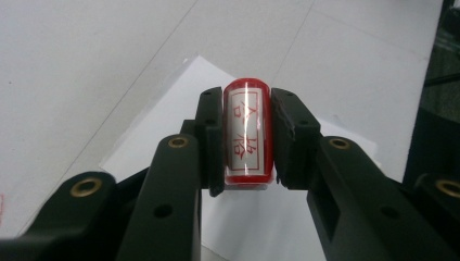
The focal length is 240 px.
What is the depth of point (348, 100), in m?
0.179
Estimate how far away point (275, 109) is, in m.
0.104
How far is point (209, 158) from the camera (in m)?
0.086
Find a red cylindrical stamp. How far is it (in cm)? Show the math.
Position in the image: (246, 94)
Edges: (245, 78), (250, 182)
Apparent size = sqrt((250 - 245)^2 + (182 - 78)^2) = 104 px
Actual size ≈ 4.6 cm
Depth = focal length * actual size / apparent size = 240 * 4.6 / 104 = 10.6 cm
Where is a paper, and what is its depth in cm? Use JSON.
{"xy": [257, 226], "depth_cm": 14.4}
